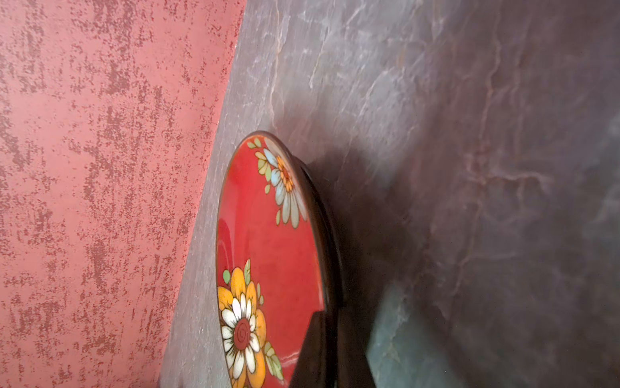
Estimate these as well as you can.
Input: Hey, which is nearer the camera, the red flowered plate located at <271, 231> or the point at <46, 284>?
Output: red flowered plate located at <271, 231>
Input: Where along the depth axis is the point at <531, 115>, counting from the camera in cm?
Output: 6.9
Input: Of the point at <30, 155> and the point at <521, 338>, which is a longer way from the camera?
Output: point at <30, 155>
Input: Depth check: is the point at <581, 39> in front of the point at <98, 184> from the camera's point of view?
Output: Yes
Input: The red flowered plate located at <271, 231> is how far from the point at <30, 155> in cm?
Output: 35.6
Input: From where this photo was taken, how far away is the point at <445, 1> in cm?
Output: 9.0
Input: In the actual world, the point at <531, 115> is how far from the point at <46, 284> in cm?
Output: 62.0
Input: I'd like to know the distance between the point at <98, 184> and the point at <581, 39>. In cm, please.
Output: 48.4
